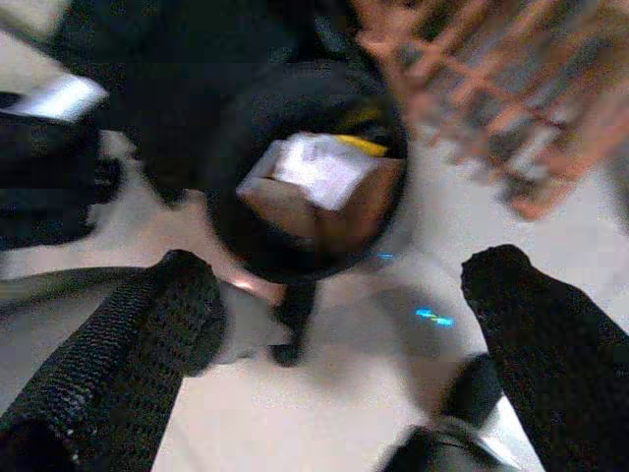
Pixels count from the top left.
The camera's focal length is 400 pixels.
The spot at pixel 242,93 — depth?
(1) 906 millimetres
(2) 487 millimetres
2
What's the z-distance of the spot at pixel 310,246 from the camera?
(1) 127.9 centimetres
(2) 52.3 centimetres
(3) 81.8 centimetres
2
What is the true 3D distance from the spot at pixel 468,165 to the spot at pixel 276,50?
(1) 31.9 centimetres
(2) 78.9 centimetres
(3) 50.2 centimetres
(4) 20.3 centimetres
1
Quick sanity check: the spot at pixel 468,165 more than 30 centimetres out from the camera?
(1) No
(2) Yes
2
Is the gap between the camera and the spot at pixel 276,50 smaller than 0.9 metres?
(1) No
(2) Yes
2
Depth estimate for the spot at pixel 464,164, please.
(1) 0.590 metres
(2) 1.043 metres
1
